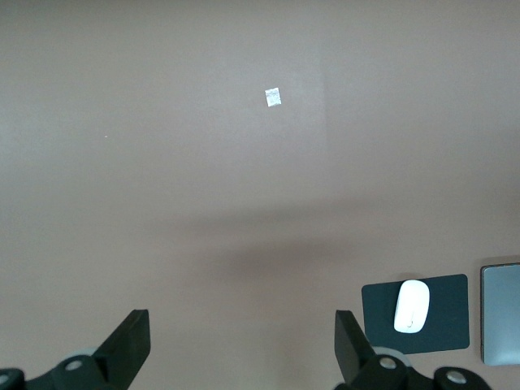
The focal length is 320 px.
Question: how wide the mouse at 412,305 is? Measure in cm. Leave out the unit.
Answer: 6.1

